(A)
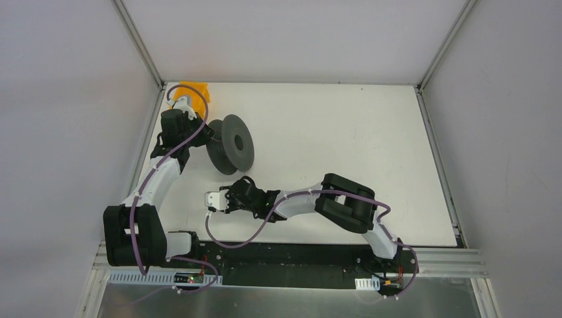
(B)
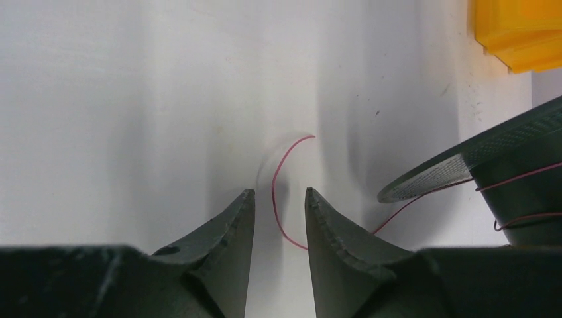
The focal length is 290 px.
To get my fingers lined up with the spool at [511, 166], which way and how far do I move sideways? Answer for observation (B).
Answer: 12.4 centimeters right
